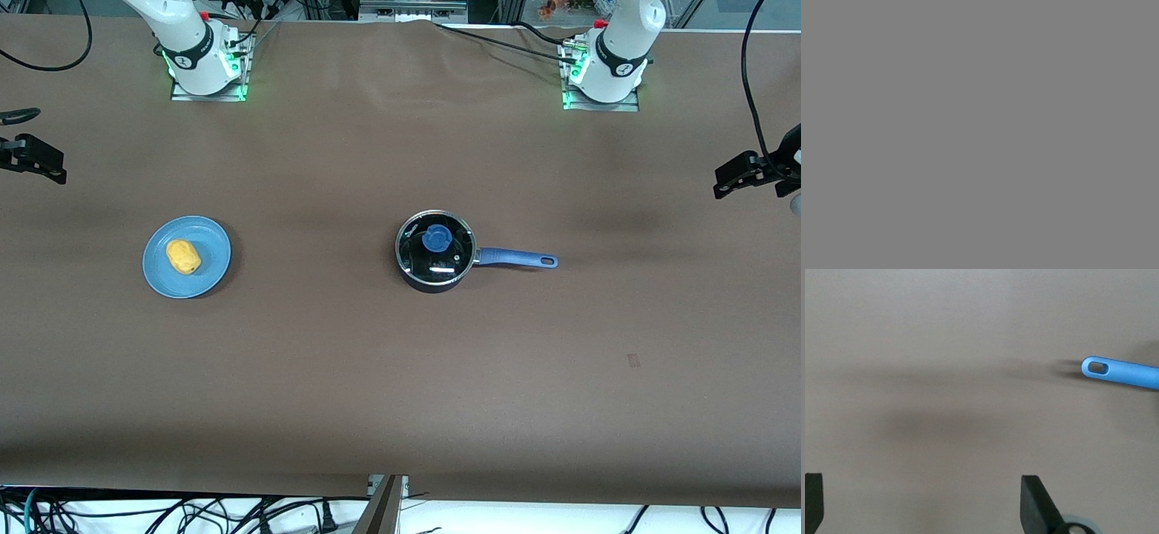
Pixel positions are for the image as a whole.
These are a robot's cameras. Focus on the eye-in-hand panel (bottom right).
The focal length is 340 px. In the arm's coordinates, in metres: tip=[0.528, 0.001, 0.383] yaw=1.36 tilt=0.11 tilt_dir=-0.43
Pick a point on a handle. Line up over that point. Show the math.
Handle: pixel (1132, 374)
Where the gripper would land: (943, 345)
Error right in the picture ≈ 0.259 m
Error up in the picture ≈ -0.029 m
Picture right, in the arm's axes = (cos(yaw), sin(yaw)) = (cos(1.36), sin(1.36)) = (0.209, 0.978)
Picture up, in the arm's axes = (-sin(yaw), cos(yaw)) = (-0.978, 0.209)
Move = error right · picture right + error up · picture up = 0.259 · (0.209, 0.978) + (-0.029) · (-0.978, 0.209) = (0.082, 0.247) m
New position = tip + move = (0.528, 0.001) + (0.082, 0.247) = (0.610, 0.248) m
Distance to move = √(0.082² + 0.247²) = 0.260 m
Lined up to begin with (within 0.02 m)? 0.260 ≥ 0.02, so no
